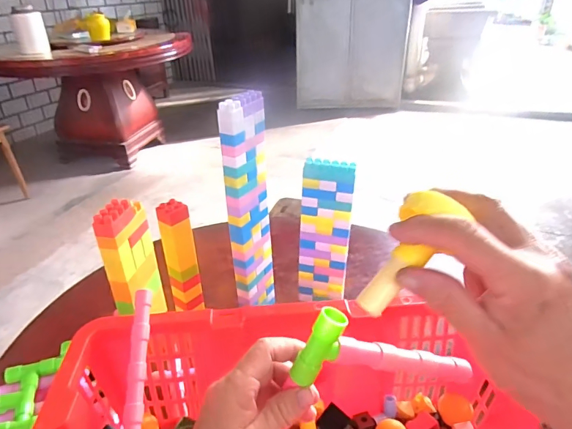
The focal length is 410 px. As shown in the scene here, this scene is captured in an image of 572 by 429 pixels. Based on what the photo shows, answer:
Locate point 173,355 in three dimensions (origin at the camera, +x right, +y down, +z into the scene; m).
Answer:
(-0.129, 0.161, 0.460)

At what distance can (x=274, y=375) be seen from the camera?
0.307 m

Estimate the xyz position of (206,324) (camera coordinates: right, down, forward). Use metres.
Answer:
(-0.088, 0.121, 0.446)

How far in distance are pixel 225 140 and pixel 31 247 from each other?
1.518 meters

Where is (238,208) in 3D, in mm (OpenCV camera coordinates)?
(-64, -8, 546)

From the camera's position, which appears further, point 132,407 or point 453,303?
point 132,407

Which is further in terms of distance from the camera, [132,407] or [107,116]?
[107,116]

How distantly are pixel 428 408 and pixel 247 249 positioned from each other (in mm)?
302

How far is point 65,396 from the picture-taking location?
1.193 feet

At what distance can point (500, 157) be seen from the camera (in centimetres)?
207.9

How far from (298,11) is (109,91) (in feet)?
4.227

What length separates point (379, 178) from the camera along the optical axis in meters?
2.308

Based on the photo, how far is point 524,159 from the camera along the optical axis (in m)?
2.035

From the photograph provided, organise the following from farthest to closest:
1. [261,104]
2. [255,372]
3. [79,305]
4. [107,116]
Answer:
[107,116] > [79,305] > [261,104] > [255,372]

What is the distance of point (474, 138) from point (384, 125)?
0.510 metres

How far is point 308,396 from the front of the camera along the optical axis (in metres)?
0.285

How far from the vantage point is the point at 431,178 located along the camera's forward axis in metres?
2.231

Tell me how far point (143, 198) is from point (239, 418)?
1.890 m

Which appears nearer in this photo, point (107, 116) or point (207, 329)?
point (207, 329)

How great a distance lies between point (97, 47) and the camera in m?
1.829

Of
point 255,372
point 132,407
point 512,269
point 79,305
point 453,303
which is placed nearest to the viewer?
point 512,269

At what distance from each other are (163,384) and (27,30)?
198.1 cm

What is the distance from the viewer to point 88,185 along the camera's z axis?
2.080m
